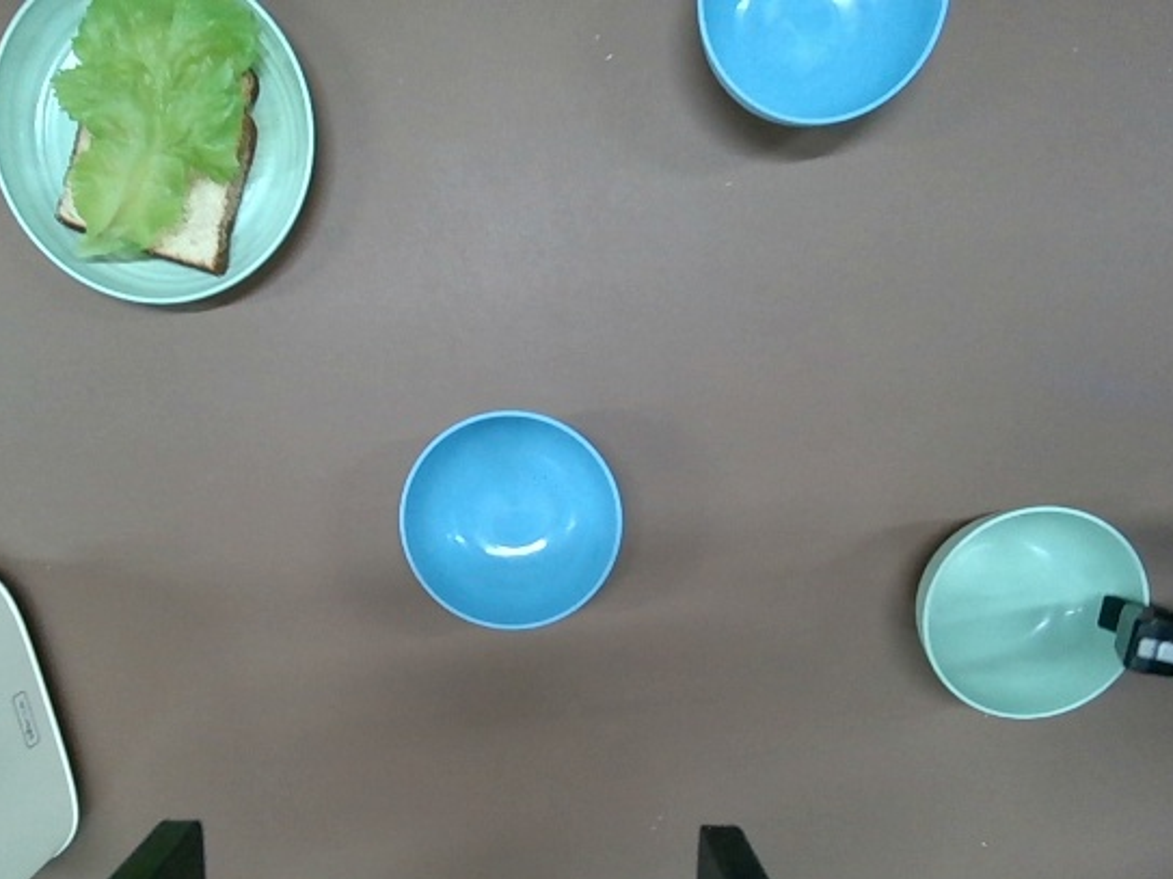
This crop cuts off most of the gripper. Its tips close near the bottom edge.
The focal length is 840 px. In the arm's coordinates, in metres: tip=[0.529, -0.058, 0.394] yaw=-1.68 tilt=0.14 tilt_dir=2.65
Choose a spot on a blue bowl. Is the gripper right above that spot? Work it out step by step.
Blue bowl: pixel (508, 502)
Spot straight below the gripper: (521, 496)
Error right in the picture ≈ -0.009 m
Error up in the picture ≈ -0.004 m
Picture right, in the arm's axes = (cos(yaw), sin(yaw)) = (cos(-1.68), sin(-1.68)) = (-0.109, -0.994)
Picture up, in the arm's axes = (-sin(yaw), cos(yaw)) = (0.994, -0.109)
Move = error right × picture right + error up × picture up = -0.009 × (-0.109, -0.994) + (-0.004) × (0.994, -0.109) = (-0.003, 0.009) m
New position = tip + move = (0.529, -0.058) + (-0.003, 0.009) = (0.526, -0.049) m
Distance to move = √((-0.003)² + 0.009²) = 0.009 m
Lined up (within 0.02 m)? 0.009 < 0.02, so yes
